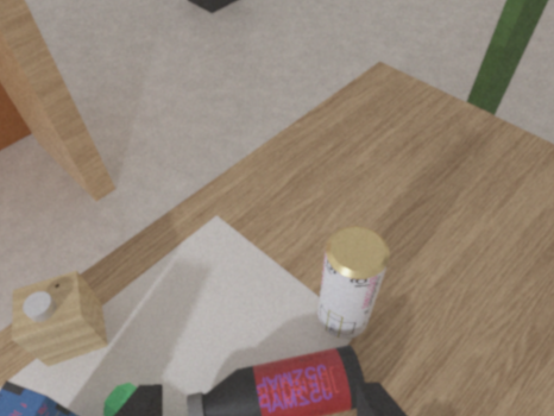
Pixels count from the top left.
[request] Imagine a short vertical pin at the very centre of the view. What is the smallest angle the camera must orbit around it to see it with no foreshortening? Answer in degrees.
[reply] 51
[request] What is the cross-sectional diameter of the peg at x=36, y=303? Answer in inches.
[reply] 1.0
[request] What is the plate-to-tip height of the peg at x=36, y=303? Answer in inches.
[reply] 0.5
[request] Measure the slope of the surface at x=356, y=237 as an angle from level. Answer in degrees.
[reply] 0
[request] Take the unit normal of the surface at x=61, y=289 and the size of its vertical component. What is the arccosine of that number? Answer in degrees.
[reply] 2
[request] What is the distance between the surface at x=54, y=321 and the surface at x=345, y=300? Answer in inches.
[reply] 10.5
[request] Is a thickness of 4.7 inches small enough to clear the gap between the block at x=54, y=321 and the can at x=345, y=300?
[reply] yes
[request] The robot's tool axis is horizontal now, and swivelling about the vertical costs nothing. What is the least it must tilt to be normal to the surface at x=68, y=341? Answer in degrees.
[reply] 0
